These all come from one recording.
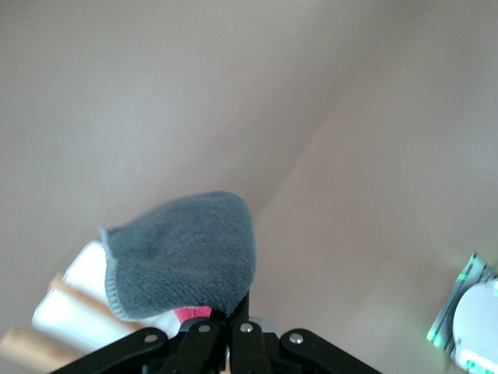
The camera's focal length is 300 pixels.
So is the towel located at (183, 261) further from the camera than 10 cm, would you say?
yes
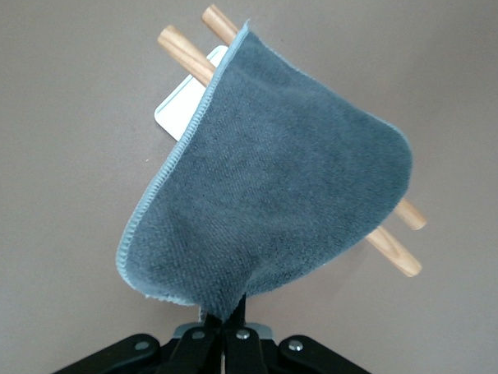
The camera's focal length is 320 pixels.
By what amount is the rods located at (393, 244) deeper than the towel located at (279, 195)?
Around 4.9 cm deeper.
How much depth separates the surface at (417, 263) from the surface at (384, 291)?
Looks like 14.2 cm.
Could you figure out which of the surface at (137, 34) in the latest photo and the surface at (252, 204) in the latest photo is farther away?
I'd go with the surface at (137, 34) in the latest photo.
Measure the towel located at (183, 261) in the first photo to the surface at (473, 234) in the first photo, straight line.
My estimate is 67.6 cm.
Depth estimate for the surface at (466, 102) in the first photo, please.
It's about 60.5 cm away.
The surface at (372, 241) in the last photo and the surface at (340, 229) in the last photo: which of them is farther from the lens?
The farther one is the surface at (372, 241) in the last photo.
